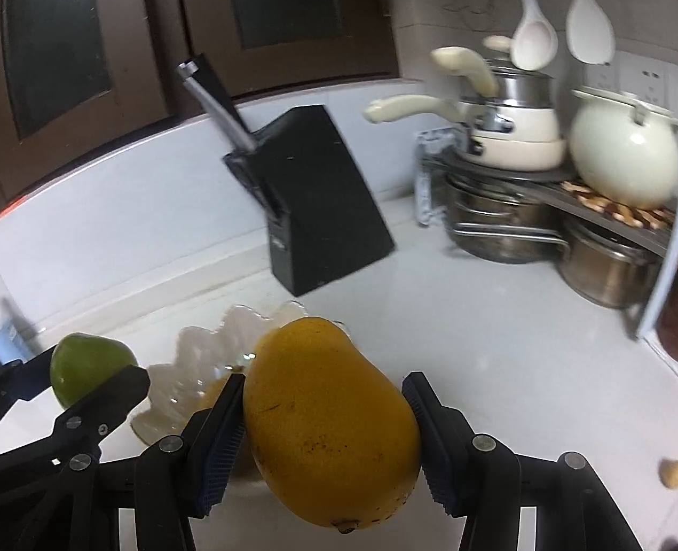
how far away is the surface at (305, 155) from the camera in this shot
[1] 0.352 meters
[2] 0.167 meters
[1] 0.352 meters
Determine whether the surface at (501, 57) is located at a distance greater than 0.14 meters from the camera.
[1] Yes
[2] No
[1] Yes
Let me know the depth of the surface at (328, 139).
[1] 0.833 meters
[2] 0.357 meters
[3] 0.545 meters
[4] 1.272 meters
[2] 0.357 meters
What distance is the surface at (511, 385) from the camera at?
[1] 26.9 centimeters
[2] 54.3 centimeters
[1] 26.9 centimeters
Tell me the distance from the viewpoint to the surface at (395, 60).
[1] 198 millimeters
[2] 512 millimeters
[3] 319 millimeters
[2] 512 millimeters
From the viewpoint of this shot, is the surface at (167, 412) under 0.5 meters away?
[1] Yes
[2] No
[1] Yes
